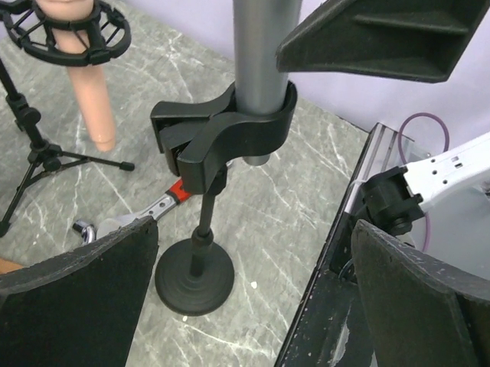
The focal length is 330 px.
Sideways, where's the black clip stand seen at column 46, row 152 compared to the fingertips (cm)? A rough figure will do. Left 30 cm.
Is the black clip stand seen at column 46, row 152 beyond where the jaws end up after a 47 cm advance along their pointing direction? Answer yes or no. No.
